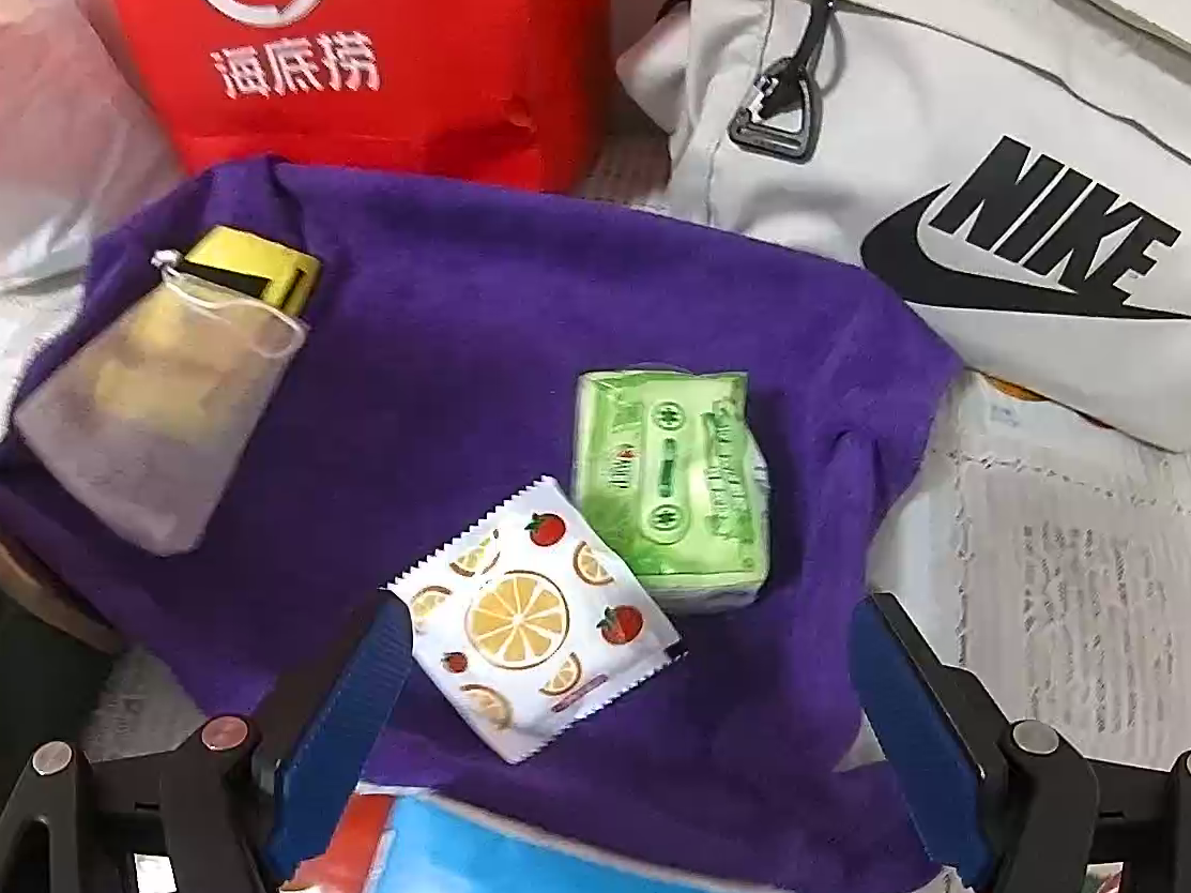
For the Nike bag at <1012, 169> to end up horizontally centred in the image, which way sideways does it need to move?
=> left
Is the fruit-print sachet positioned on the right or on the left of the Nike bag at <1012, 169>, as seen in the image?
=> left
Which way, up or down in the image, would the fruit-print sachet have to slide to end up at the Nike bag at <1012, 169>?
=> up
